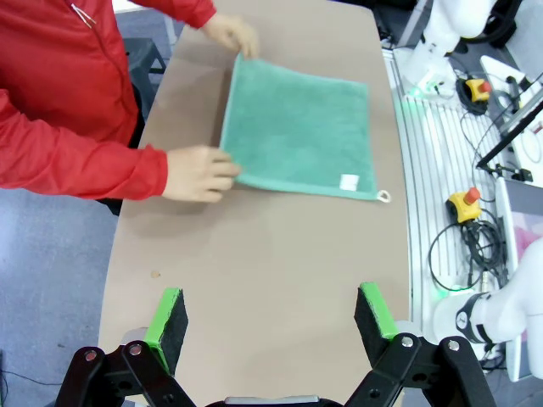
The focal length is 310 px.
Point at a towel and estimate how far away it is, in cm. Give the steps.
Position in the image: (296, 127)
Edge pixels: (224, 118), (369, 143)
Size in the image = sqrt((369 - 224)^2 + (143 - 118)^2) = 147 px
Actual size: about 33.2 cm
Depth = focal length * actual size / size in the image = 310 * 33.2 / 147 = 70.0 cm
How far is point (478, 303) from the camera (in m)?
0.527
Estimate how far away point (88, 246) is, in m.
1.431
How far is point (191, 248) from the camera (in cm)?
57.1
